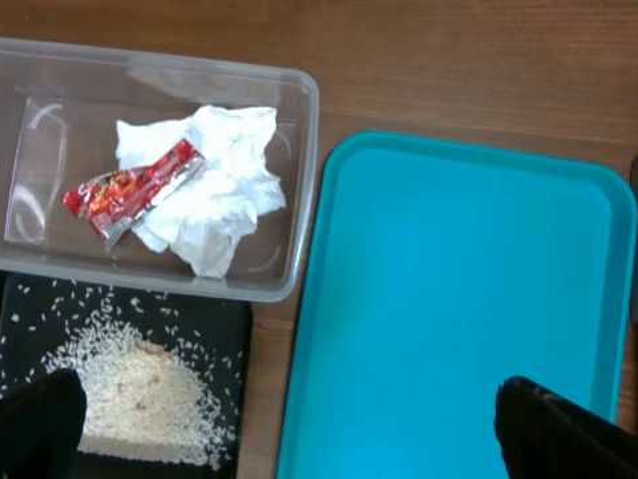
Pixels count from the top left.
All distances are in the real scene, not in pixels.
The distance separating the spot at pixel [291, 379] and the spot at pixel [359, 240] is roughly fifteen centimetres.
Between the spot at pixel [133, 95] and the spot at pixel [116, 232], the distance is thirteen centimetres.
Looking through the camera, the spot at pixel [327, 305] is about forty-three centimetres away.
The spot at pixel [133, 95] has a depth from the camera of forty-one centimetres.
The estimated depth of the spot at pixel [291, 379] from the camera is forty-one centimetres.
From the lens, the spot at pixel [359, 240] is about forty-three centimetres away.
The camera's distance to the spot at pixel [250, 116] comes out to forty-one centimetres.
Measured from the camera, the spot at pixel [273, 216] is forty-three centimetres away.
